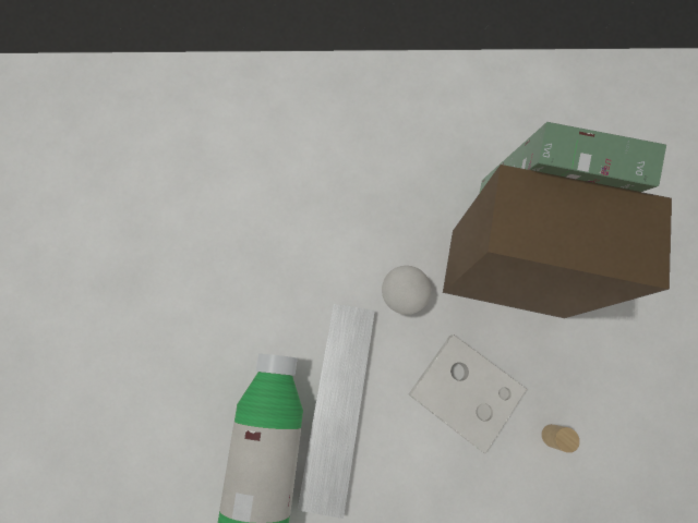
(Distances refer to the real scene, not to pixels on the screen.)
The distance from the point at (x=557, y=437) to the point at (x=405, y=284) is 158 millimeters.
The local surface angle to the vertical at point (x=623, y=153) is 78°.
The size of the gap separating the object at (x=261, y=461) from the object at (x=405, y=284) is 82 millimeters.
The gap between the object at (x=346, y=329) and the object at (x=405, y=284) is 11 millimeters.
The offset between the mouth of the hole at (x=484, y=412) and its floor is 5 millimeters.
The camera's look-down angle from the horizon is 75°.
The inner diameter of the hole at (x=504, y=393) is 10 millimeters.
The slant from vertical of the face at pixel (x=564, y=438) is 90°.
